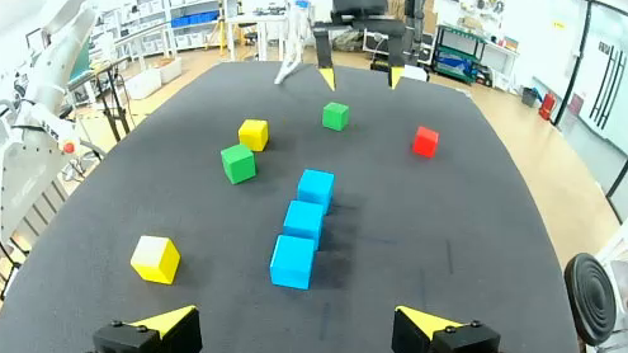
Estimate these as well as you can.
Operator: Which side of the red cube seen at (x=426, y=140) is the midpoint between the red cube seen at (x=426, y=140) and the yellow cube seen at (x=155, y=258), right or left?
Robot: left
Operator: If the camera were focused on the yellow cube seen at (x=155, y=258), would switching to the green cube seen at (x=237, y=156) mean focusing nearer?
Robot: no
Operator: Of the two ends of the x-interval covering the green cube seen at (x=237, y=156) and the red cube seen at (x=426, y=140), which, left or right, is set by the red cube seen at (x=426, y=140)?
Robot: right
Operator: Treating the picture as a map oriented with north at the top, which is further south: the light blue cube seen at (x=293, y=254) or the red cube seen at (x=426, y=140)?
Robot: the light blue cube
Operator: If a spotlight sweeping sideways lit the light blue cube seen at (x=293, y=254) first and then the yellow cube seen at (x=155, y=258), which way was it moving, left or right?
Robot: left
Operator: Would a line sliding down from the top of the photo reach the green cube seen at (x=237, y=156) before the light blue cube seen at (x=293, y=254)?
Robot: yes
